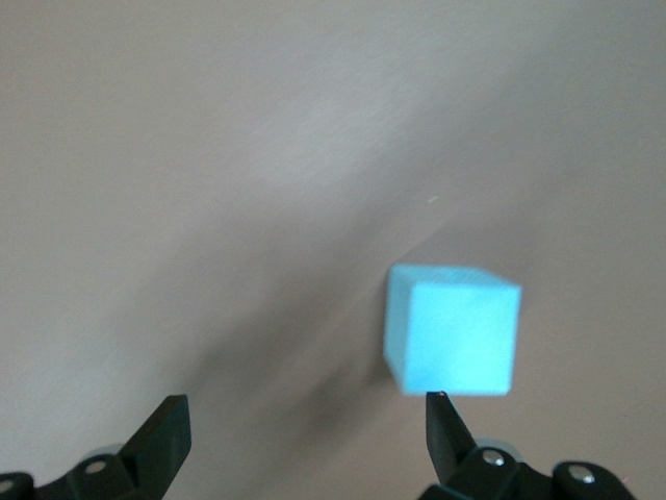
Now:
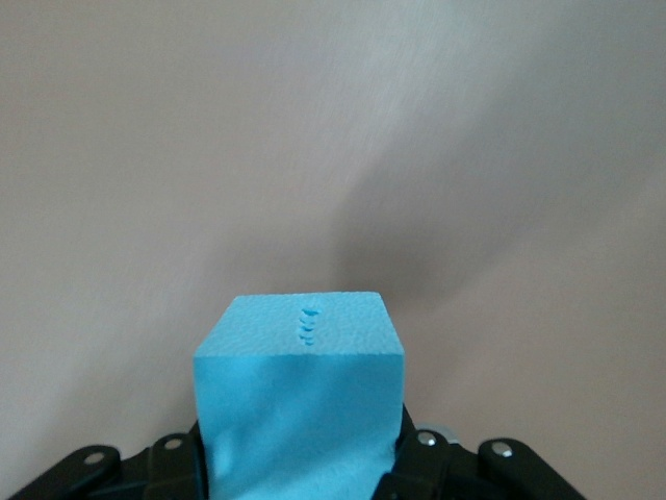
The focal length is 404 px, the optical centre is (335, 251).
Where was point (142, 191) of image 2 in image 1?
out of view
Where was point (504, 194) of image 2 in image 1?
out of view
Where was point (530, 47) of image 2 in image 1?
[257, 437]
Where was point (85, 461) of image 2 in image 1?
on the gripper
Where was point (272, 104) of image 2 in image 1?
[40, 466]
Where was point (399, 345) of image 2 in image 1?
moved
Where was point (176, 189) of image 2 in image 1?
out of view
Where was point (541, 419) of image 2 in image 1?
out of view
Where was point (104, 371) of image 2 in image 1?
out of view
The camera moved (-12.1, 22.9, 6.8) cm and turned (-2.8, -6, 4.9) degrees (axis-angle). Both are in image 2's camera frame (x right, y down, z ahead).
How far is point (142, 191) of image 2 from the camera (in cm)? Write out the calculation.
In image 1: out of view, so can't triangulate
Estimated depth: about 23.8 cm
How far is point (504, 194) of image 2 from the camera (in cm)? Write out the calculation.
In image 1: out of view, so can't triangulate
Estimated depth: about 23.3 cm
